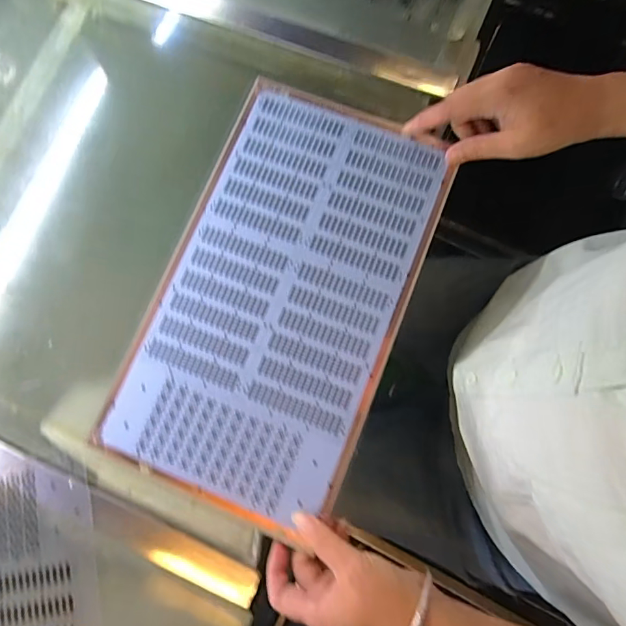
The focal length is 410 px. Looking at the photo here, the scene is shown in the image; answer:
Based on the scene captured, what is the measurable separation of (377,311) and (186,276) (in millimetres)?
181

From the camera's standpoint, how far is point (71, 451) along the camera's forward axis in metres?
0.36

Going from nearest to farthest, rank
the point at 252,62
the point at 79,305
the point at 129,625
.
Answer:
1. the point at 129,625
2. the point at 79,305
3. the point at 252,62

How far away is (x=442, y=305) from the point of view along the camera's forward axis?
0.51 metres

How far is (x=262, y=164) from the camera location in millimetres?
407

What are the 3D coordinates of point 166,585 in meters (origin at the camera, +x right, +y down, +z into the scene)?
(-0.124, 0.230, 0.343)

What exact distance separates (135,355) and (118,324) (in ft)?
0.15

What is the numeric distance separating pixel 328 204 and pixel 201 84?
0.20 m

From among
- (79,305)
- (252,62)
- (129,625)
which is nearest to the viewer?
(129,625)

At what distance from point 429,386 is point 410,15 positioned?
0.42 m

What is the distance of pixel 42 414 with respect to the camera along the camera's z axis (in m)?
0.36

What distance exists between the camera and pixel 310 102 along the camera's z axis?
42.1 centimetres

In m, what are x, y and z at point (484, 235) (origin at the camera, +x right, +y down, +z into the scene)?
(0.364, -0.167, 0.922)

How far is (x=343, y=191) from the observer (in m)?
0.41

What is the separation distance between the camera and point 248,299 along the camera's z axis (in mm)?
385

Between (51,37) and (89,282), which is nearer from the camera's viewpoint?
(89,282)

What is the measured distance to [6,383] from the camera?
0.36 metres

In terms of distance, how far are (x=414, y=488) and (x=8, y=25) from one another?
27.05 inches

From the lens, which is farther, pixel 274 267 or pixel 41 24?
pixel 41 24

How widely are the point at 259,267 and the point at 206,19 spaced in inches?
11.08

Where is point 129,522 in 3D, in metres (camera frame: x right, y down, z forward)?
(-0.160, 0.181, 0.348)

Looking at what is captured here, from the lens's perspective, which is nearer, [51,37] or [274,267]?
[274,267]

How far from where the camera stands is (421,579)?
324mm
